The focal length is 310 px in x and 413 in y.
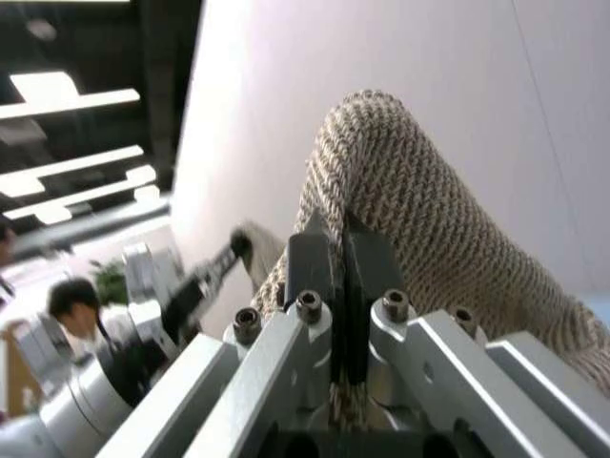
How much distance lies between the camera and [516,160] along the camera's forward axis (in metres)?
0.596

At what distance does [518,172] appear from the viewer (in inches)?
23.48

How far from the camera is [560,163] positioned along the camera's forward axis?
1.752ft

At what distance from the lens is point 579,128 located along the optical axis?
50.4 cm

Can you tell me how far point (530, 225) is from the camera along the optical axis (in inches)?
23.47

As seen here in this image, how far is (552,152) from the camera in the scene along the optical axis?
0.542m

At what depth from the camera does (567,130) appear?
0.517m
